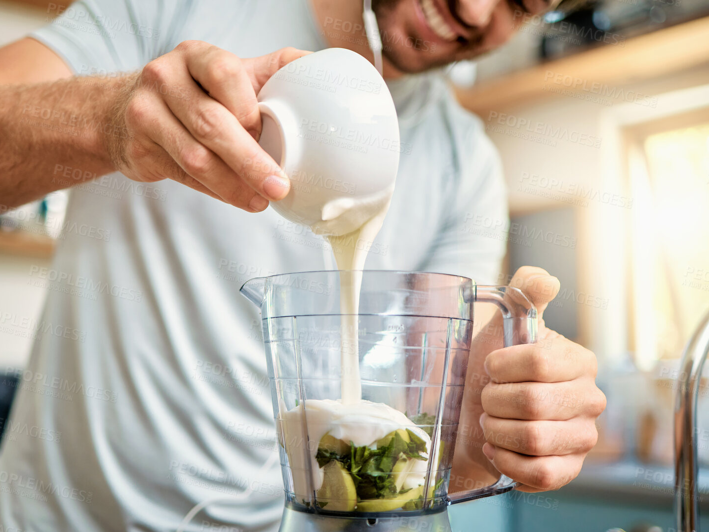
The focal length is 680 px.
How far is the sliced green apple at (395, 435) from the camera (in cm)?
44.8
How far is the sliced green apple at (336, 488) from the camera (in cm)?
44.5
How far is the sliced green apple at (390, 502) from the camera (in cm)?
43.8
